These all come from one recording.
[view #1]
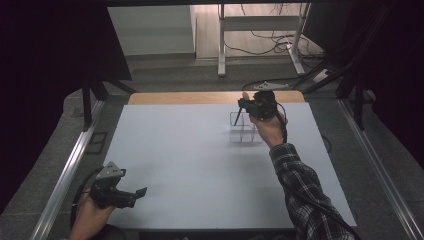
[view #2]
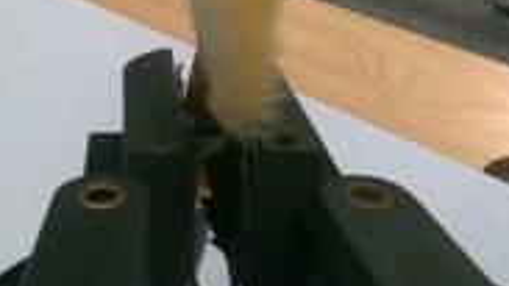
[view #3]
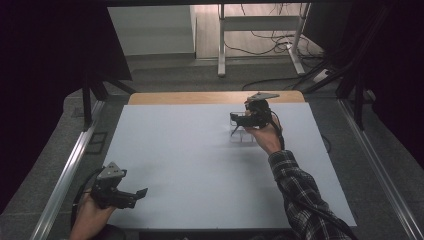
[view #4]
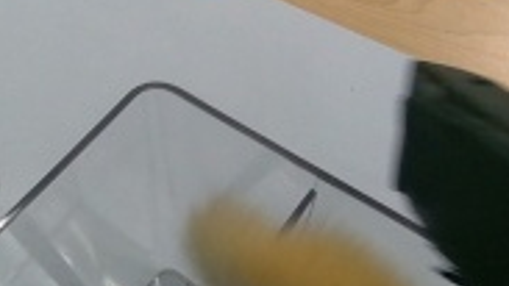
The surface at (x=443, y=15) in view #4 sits 0.333 m from the camera.
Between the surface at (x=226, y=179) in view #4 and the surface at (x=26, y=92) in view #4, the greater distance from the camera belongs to the surface at (x=26, y=92) in view #4.
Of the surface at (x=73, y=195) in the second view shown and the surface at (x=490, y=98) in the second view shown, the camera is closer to the surface at (x=73, y=195) in the second view shown.
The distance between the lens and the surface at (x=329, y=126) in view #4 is 0.262 m.
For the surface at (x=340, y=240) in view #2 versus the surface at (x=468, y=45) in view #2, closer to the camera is the surface at (x=340, y=240) in view #2.
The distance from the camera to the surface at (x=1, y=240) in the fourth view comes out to 0.112 m.
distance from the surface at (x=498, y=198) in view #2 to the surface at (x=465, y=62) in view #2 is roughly 0.111 m
